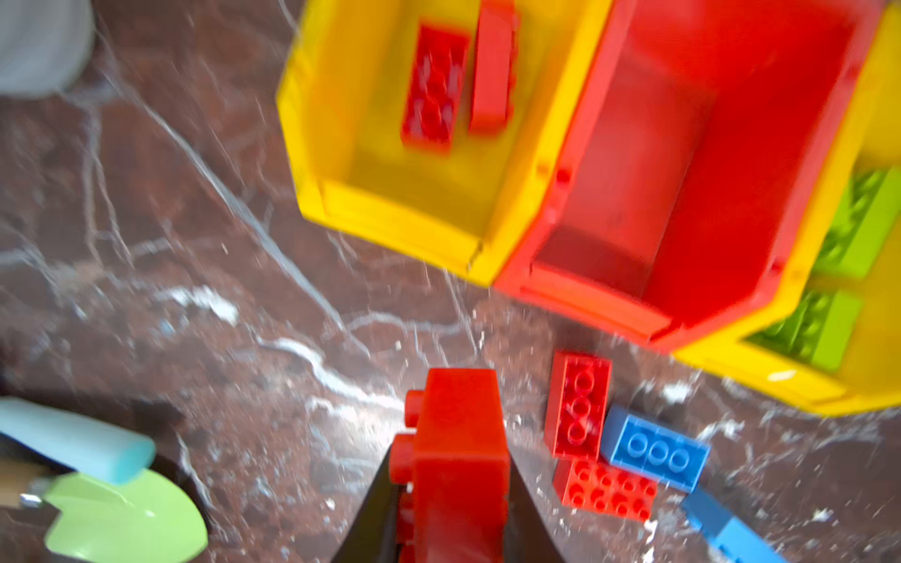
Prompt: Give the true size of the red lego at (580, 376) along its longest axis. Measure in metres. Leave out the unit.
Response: 0.067

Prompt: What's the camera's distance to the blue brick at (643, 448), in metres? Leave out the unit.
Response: 0.216

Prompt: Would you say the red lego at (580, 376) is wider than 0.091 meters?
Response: No.

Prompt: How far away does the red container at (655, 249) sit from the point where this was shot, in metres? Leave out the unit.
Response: 0.223

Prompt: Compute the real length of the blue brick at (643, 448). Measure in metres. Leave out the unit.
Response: 0.071

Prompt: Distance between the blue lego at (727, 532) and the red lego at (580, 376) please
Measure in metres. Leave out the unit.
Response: 0.139

